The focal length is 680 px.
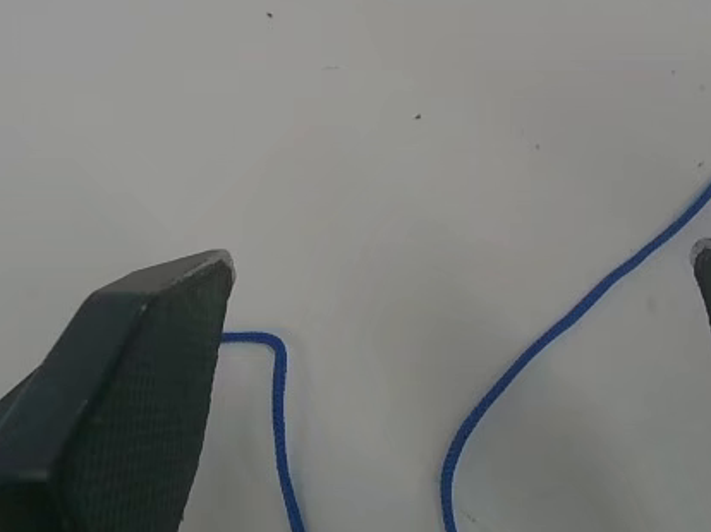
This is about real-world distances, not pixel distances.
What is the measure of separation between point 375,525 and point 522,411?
0.036 meters

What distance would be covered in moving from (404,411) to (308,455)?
21 mm

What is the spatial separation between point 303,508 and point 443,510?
26 millimetres

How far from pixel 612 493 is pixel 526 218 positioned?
0.210 ft

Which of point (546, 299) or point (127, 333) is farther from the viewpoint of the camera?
point (546, 299)

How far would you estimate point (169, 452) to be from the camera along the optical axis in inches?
3.15

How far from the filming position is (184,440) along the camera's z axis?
85mm

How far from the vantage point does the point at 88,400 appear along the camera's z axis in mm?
64

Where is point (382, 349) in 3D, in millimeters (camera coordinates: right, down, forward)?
(6, 17, 146)

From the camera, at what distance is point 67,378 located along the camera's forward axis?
0.218 ft

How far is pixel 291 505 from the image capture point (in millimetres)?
132

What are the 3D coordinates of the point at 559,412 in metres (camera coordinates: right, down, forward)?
(0.041, 0.029, 0.137)

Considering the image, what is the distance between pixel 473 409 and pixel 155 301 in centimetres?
8.1

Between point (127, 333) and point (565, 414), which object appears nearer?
point (127, 333)

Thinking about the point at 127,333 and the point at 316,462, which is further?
the point at 316,462

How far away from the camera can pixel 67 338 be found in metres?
0.072

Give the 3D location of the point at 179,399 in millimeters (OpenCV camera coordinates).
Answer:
(-21, 15, 83)

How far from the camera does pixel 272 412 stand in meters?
0.141

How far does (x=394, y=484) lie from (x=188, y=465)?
0.187 feet

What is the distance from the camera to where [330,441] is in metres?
0.137

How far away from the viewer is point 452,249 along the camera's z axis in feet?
0.515
